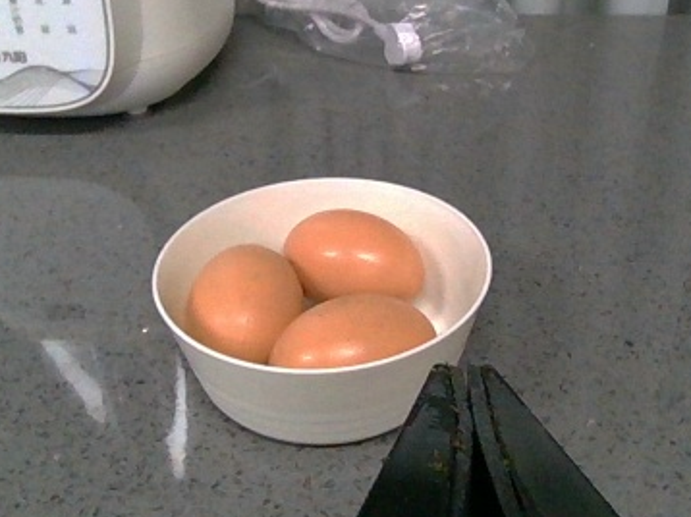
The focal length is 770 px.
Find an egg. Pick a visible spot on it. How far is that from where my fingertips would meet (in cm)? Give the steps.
Where the fingertips would meet: pixel (442, 386), depth ≈ 10.0 cm
Egg: pixel (344, 330), depth ≈ 24.3 cm
Forward = object depth - fingertip depth = 24.3 - 10.0 = 14.3 cm
Right of the fingertips ≈ -2.0 cm
Down from the fingertips ≈ 1.4 cm
Distance = sqrt(forward^2 + right^2 + down^2) = sqrt(14.3^2 + (-2.0)^2 + 1.4^2) = 14.5 cm
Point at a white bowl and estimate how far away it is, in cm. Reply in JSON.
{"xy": [361, 402], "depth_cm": 23.7}
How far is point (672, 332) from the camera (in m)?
0.308
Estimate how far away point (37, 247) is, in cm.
36.7
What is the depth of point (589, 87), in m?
0.544
